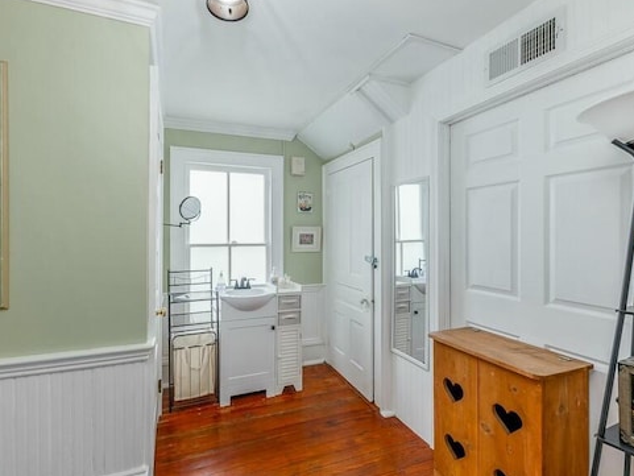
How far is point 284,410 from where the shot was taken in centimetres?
265

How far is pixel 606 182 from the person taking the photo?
150cm

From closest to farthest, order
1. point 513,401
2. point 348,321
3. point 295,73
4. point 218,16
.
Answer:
point 218,16 < point 513,401 < point 295,73 < point 348,321

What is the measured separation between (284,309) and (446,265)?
1423 millimetres

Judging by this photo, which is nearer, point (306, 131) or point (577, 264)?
point (577, 264)

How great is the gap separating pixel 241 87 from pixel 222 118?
65cm

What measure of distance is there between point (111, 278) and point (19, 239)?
396 mm

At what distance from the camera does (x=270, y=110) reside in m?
2.86

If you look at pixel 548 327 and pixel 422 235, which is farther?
pixel 422 235

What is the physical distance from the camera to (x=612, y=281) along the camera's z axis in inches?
59.0

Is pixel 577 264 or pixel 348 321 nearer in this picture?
pixel 577 264

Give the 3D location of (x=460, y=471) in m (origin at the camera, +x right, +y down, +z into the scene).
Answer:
(0.70, 1.15, 1.74)

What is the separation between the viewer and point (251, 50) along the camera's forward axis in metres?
1.94

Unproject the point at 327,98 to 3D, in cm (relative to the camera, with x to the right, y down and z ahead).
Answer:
(7, -112, 268)

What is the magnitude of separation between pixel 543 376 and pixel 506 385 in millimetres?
192

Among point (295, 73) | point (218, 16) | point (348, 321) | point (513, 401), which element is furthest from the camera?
point (348, 321)

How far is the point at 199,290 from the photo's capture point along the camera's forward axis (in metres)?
3.03

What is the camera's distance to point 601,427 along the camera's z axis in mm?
1251

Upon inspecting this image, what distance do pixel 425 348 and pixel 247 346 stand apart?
1.39 m

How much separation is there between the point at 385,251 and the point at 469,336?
922mm

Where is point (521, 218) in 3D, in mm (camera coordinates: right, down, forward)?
(1029, -102, 1822)

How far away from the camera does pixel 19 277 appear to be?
4.26 feet

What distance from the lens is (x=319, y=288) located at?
3.65 meters
